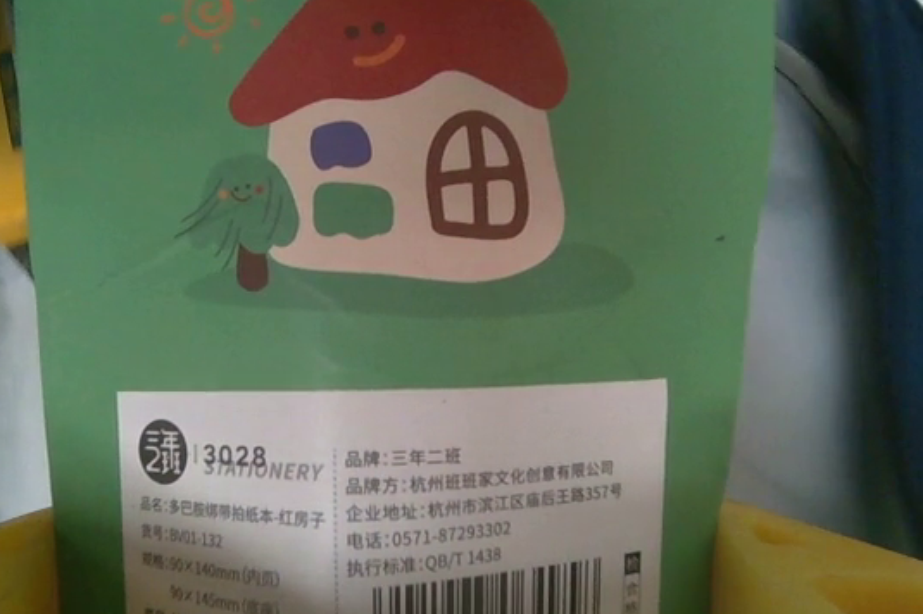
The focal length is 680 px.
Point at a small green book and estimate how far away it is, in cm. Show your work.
Pixel: (389, 219)
Edge pixels: (37, 288), (746, 288)
Apparent span = 746 - 37 = 709 px
True span: about 9.3 cm
Distance from the camera = focal length * true span / apparent span = 680 * 9.3 / 709 = 8.9 cm
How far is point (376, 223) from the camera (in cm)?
8.2
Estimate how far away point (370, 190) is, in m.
0.08
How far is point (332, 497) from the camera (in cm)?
8.0
